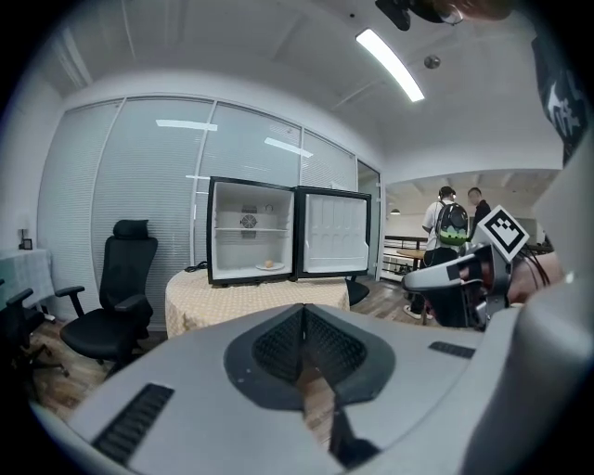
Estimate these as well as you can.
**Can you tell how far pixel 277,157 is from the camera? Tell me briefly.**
Maybe 1.45 metres.

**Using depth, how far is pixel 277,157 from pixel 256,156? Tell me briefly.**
My estimate is 0.24 metres.

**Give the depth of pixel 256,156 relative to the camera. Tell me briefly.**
The depth is 1.33 metres.

